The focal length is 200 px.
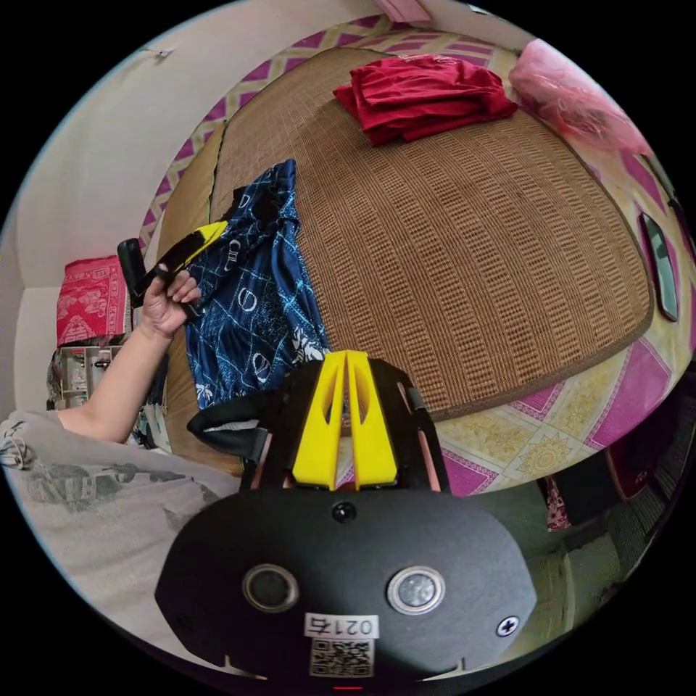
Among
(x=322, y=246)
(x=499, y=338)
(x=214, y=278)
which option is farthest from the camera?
(x=214, y=278)

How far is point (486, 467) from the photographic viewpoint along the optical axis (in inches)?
8.77

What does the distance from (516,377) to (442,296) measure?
14.1 centimetres

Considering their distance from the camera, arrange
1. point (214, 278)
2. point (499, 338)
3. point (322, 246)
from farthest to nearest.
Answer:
point (214, 278), point (322, 246), point (499, 338)

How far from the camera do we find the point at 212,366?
18.95 inches

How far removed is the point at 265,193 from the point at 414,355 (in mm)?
471

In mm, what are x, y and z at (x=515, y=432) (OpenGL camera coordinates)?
(217, -104, -206)

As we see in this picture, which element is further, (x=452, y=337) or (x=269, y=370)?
(x=269, y=370)

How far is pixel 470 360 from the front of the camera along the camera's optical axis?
23.2cm

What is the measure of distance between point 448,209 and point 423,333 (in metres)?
0.183

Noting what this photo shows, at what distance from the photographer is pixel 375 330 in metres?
0.284

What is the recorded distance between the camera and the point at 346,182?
0.285m

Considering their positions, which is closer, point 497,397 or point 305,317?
point 497,397

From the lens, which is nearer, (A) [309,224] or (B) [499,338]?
(B) [499,338]

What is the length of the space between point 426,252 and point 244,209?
48.6 centimetres

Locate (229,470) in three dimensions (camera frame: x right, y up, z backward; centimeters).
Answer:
(-35.3, -33.5, -47.0)

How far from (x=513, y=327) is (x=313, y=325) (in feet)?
0.927

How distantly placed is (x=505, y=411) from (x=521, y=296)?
14.7 centimetres

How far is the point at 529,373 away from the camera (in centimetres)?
19.8

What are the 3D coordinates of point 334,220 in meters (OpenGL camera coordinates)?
(-0.029, 0.221, -0.299)

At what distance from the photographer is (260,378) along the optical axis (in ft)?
1.206

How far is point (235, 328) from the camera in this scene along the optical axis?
0.397 metres

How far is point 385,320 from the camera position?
0.277 metres
